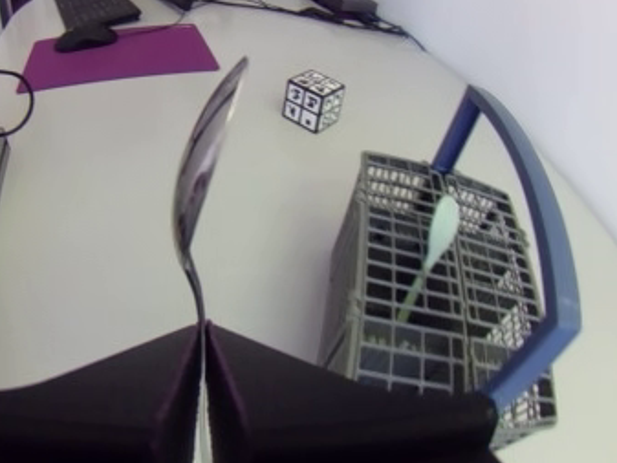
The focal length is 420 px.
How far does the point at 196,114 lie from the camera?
554 millimetres

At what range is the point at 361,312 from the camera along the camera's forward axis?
0.781 feet

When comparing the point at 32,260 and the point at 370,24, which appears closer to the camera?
the point at 32,260

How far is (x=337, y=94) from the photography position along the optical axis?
1.848 feet

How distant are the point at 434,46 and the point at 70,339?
0.975 metres

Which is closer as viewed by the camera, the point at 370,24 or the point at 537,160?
the point at 537,160

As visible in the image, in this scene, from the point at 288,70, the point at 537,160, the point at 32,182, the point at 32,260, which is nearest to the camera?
the point at 537,160

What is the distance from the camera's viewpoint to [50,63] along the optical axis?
60.2 centimetres

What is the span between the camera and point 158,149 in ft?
1.595

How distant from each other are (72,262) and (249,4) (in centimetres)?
88.6

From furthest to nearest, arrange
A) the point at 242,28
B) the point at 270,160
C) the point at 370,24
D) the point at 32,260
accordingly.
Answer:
the point at 370,24 → the point at 242,28 → the point at 270,160 → the point at 32,260

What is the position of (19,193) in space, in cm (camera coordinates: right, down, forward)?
(-32.5, -4.4, 38.9)

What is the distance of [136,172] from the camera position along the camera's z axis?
1.473ft

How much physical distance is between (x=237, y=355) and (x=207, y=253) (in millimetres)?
333

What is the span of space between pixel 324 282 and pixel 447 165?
0.158 meters

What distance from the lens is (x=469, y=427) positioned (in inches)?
1.81

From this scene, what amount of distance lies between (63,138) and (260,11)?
2.174 feet

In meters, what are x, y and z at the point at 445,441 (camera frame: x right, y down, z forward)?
(0.019, 0.026, 0.046)

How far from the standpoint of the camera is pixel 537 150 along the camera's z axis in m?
0.722

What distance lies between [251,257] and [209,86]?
0.345 m

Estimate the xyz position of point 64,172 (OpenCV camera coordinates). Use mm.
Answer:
(-283, -70, 426)

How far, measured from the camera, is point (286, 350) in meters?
0.341

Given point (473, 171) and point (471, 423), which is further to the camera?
point (473, 171)
